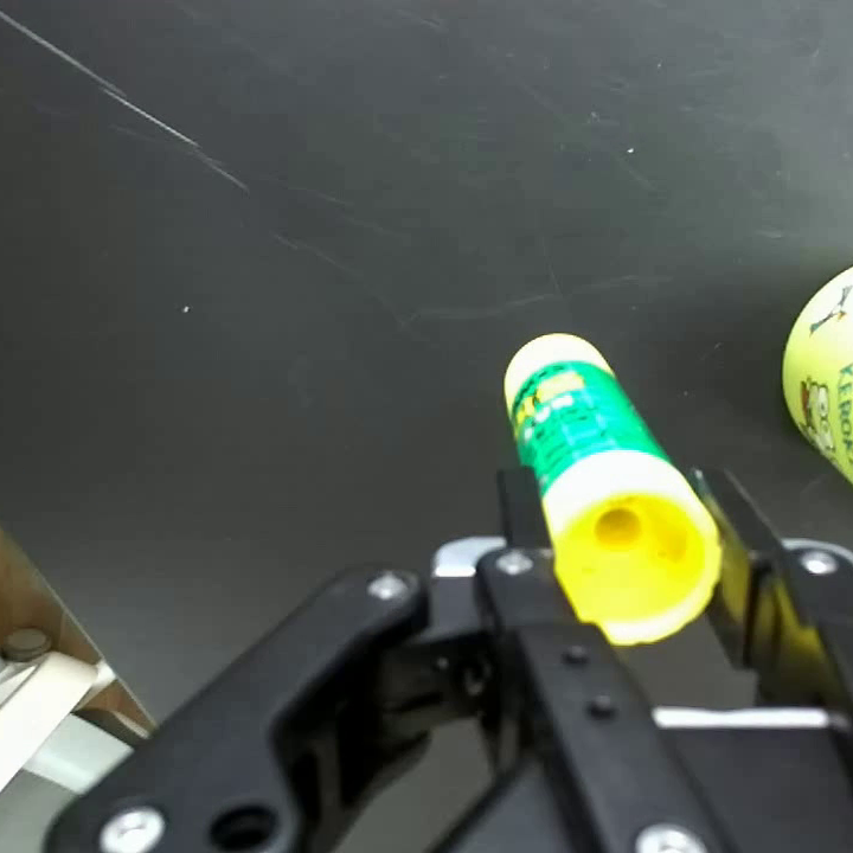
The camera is 34 centimeters above the table.
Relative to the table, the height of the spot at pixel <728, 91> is 0 centimeters.
